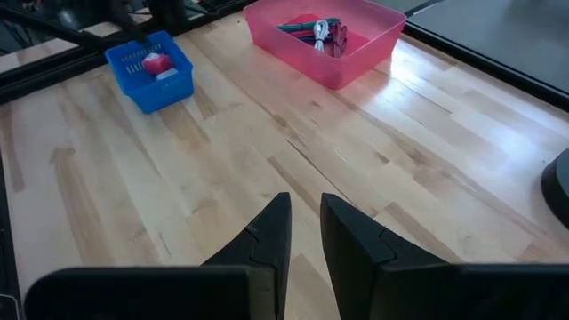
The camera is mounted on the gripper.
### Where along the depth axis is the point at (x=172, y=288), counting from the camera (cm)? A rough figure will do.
Close to 3 cm.

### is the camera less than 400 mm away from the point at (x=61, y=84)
no

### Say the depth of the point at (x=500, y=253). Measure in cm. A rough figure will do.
Looks like 31 cm.

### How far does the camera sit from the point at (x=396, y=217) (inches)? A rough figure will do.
Roughly 14 in.

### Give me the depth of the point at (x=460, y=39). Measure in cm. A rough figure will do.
It's about 55 cm away.

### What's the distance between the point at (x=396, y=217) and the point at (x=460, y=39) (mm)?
About 413 mm apart.

